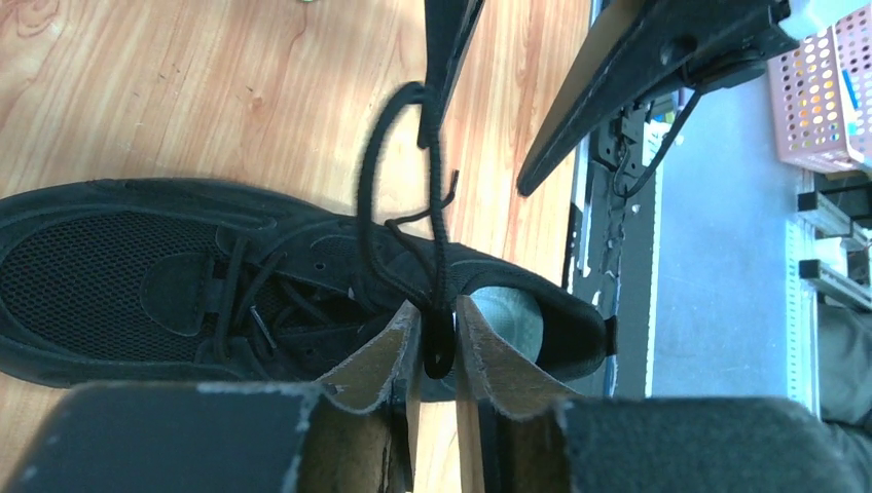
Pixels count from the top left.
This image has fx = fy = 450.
Q1. Relative to where the hand is now, is the shoe left or right?
A1. Left.

Q2. What forward distance along the gripper's pointing direction separates the fingertips from the shoe?
A2. Roughly 0.011 metres.

